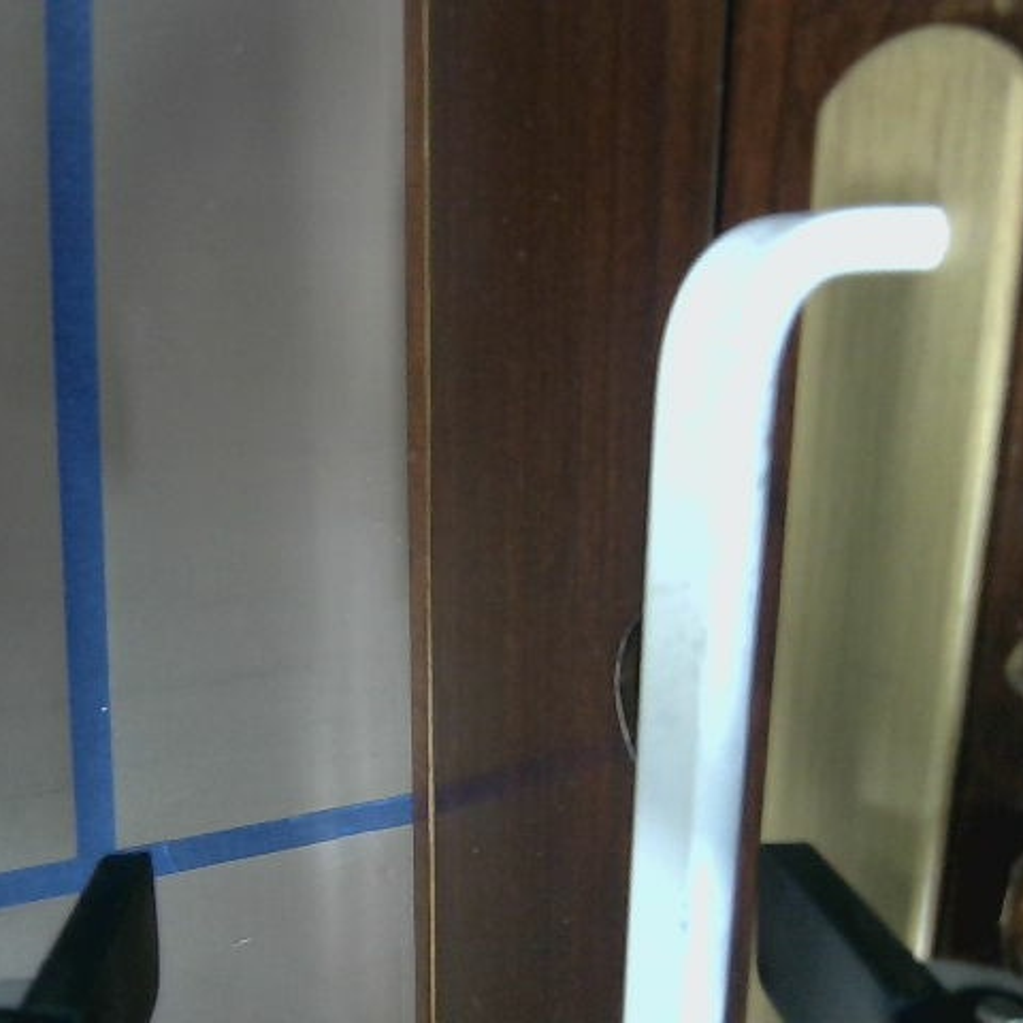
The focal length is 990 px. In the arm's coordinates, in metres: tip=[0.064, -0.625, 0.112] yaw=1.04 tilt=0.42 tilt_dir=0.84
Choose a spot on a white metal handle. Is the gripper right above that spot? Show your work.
White metal handle: at (708, 642)
Spot straight below the gripper: (243, 653)
Error right in the picture ≈ 0.015 m
Error up in the picture ≈ 0.048 m
Picture right, in the arm's axes = (cos(yaw), sin(yaw)) = (cos(1.04), sin(1.04)) = (0.506, 0.862)
Picture up, in the arm's axes = (-sin(yaw), cos(yaw)) = (-0.862, 0.506)
Move = error right · picture right + error up · picture up = 0.015 · (0.506, 0.862) + 0.048 · (-0.862, 0.506) = (-0.034, 0.037) m
New position = tip + move = (0.064, -0.625) + (-0.034, 0.037) = (0.030, -0.588) m
Length of the move = √((-0.034)² + 0.037²) = 0.050 m
Lined up (within 0.02 m)? 0.050 ≥ 0.02, so no
